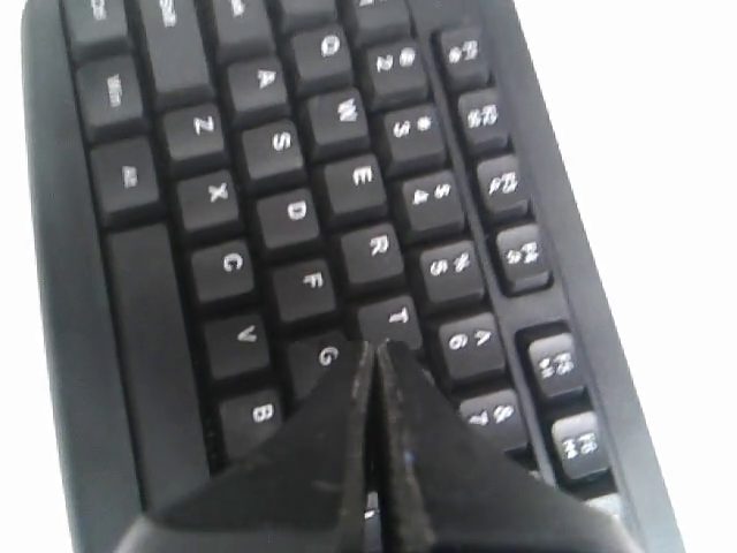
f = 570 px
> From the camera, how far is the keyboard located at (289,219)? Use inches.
Along the camera's viewing axis, the keyboard located at (289,219) is 5.7 in out.
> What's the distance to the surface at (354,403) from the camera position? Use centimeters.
The surface at (354,403) sits 8.8 cm from the camera.
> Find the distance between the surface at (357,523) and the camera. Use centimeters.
The surface at (357,523) sits 5.3 cm from the camera.
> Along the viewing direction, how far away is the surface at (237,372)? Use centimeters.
Seen from the camera, the surface at (237,372) lies at a depth of 13.9 cm.
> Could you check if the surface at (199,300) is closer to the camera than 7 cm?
nope
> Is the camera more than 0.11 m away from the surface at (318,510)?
nope
